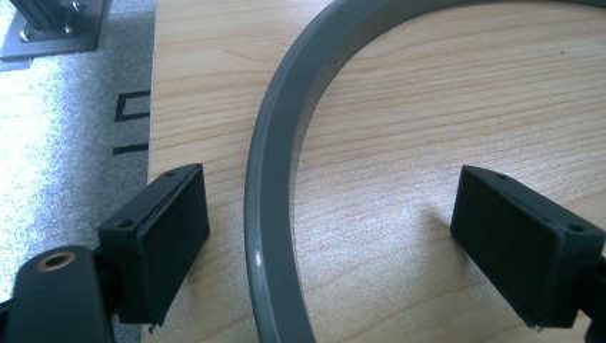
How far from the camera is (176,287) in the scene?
7.5 cm

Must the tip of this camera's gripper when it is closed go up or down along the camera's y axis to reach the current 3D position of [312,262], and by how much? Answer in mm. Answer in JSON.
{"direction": "down", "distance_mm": 22}

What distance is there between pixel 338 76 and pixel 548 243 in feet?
0.324

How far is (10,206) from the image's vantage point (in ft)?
2.457

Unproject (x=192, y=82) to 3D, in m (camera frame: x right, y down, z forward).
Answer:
(-0.048, -0.039, 0.133)

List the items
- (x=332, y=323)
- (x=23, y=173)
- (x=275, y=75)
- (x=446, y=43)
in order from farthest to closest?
(x=23, y=173), (x=446, y=43), (x=275, y=75), (x=332, y=323)

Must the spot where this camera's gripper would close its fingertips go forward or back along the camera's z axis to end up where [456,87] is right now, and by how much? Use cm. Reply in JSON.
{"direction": "forward", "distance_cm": 1.9}

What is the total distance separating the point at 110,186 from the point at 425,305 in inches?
34.33

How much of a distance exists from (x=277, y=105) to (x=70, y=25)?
1320mm

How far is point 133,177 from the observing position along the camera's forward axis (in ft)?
2.628

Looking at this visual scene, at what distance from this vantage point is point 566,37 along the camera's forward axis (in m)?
0.146

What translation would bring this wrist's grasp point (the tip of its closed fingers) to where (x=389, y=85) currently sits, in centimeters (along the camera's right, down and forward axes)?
(2.8, -4.5, 1.9)

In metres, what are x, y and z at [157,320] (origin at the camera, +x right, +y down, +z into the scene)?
(-0.032, 0.033, 0.067)

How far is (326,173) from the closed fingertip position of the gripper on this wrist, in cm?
0.7

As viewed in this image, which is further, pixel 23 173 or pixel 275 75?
pixel 23 173

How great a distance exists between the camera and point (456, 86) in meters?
0.133

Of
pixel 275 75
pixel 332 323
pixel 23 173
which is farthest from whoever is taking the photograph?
pixel 23 173

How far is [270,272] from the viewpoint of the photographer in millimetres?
82

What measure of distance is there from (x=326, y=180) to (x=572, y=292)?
0.233 ft

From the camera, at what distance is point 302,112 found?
0.358ft

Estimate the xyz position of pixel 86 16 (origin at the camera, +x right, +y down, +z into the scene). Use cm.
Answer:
(-75.6, -54.2, 107.4)

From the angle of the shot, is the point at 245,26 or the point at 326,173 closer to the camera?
the point at 326,173

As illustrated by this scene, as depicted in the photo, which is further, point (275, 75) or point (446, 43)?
point (446, 43)

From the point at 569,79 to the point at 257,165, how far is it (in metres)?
0.142

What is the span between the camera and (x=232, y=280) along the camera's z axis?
0.096 m

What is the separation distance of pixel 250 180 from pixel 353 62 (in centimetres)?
7.9

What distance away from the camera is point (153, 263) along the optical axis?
65 millimetres
